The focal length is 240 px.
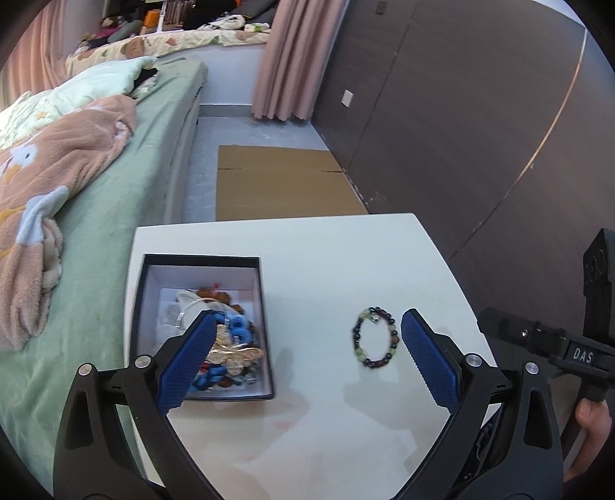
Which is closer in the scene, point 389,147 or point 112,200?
point 112,200

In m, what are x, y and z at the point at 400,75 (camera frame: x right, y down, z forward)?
(0.404, -0.748, 0.771)

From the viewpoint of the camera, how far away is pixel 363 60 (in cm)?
97.1

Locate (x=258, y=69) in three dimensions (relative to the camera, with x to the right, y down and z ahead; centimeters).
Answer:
(-33.5, -121.1, 125.5)

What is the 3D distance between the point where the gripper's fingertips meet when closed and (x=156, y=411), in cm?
9.7

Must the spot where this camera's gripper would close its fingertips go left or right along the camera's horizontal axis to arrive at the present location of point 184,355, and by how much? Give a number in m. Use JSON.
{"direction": "left", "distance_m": 0.047}

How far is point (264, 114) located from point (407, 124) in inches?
40.48

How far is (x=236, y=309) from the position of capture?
0.209 metres

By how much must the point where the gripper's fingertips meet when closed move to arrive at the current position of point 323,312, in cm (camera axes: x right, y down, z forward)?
(1.8, 3.6, 12.0)

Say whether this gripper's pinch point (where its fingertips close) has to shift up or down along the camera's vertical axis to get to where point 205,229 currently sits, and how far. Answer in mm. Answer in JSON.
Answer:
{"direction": "up", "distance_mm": 57}

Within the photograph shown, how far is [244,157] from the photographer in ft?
3.862

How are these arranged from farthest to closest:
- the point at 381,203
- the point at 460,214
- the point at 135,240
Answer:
the point at 381,203, the point at 460,214, the point at 135,240

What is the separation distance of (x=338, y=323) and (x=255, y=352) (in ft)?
0.354

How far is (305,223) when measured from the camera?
12.88 inches

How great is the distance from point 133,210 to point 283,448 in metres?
0.352

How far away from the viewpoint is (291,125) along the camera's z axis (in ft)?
5.167

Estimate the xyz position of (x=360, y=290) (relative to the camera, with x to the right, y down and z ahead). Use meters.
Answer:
(0.064, 0.053, 0.280)

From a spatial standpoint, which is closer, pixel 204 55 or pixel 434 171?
pixel 434 171

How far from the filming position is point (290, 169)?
1203mm

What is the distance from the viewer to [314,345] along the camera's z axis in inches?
8.83

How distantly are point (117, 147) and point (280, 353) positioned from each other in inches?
18.54

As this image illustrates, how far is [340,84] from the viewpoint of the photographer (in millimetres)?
1215

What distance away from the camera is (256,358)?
0.170 metres

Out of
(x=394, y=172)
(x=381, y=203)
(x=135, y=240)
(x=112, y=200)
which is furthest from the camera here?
(x=381, y=203)

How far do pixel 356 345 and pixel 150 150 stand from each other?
495mm

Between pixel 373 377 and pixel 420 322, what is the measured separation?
16.0 centimetres

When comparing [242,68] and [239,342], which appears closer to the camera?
[239,342]
